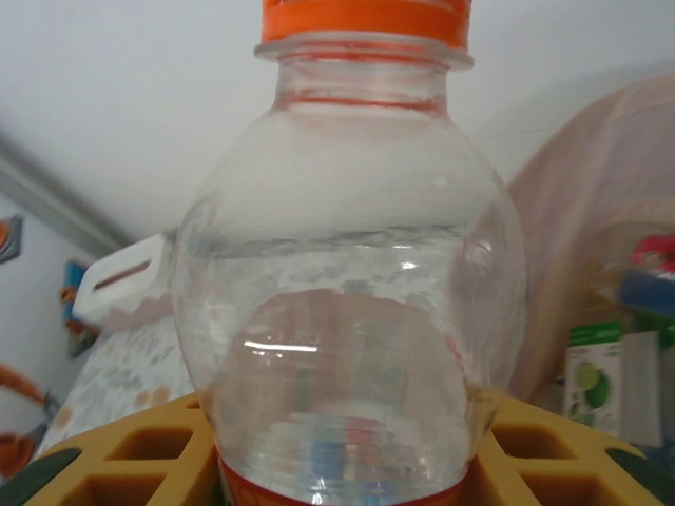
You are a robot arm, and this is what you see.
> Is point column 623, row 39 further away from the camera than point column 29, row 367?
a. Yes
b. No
b
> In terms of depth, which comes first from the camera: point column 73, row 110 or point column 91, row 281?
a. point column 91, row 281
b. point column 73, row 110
b
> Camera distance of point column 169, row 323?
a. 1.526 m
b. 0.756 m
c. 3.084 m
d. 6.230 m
b
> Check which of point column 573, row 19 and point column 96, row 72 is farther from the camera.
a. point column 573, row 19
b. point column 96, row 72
b
